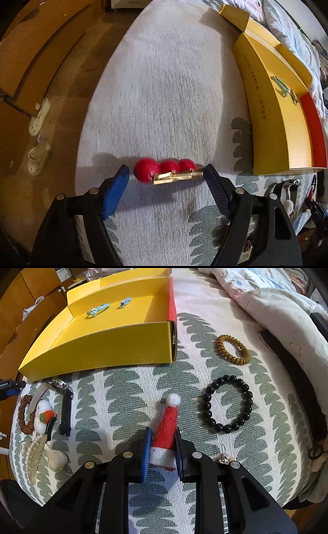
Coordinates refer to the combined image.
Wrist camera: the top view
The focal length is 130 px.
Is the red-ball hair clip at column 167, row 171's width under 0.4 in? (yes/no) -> no
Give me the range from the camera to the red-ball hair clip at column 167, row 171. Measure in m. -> Roughly 0.107 m.
